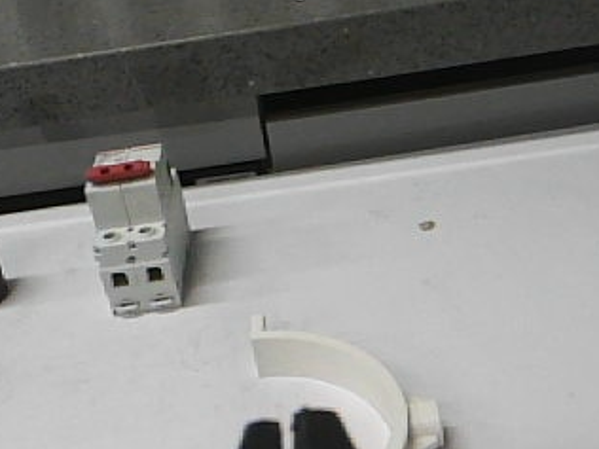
In the real scene, point [539, 402] and point [359, 377] are separated by 72 mm, point to point.
Of point [539, 402] and point [27, 338], the shallower in depth is point [539, 402].
Point [31, 317] appears at a camera distance of 478 mm.
Measured from the camera, point [304, 258] is 489 mm away.
The distance from point [59, 321] to point [31, 317] is 18 mm.
The depth of point [399, 21] is 524 mm.
Depth comparison of point [359, 377] and point [59, 321]: the farther is point [59, 321].
